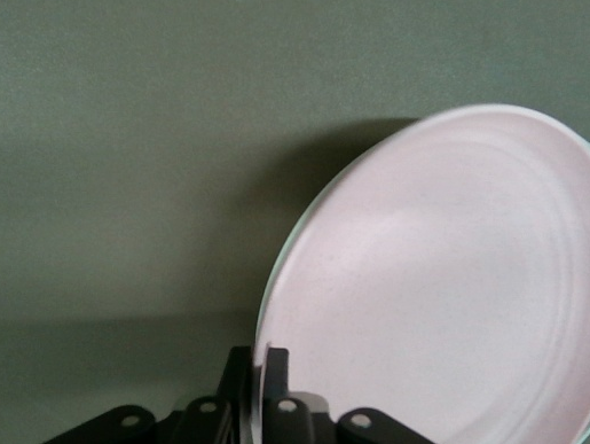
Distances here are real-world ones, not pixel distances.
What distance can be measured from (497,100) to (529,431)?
6.12 inches

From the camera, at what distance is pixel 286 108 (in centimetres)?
18.4

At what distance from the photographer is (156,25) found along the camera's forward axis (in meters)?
0.166

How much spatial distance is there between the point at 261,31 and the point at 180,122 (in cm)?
4.8

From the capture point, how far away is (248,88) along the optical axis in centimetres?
17.9

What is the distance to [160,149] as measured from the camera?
175mm

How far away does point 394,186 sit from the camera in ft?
0.543

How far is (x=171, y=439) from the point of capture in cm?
10.4

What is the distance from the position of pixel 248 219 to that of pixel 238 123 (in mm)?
40

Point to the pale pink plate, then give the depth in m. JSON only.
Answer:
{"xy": [455, 300], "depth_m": 0.190}

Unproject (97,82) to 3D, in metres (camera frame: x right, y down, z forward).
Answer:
(-0.074, -0.053, 0.165)

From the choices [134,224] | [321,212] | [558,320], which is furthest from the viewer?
[558,320]

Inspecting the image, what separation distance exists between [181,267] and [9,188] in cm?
7.1

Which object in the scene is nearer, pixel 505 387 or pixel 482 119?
pixel 482 119

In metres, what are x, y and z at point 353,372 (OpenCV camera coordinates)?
(0.024, 0.061, 0.180)

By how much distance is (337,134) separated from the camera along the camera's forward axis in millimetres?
190

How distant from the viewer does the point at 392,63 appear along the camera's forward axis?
190mm

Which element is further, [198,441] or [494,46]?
[494,46]
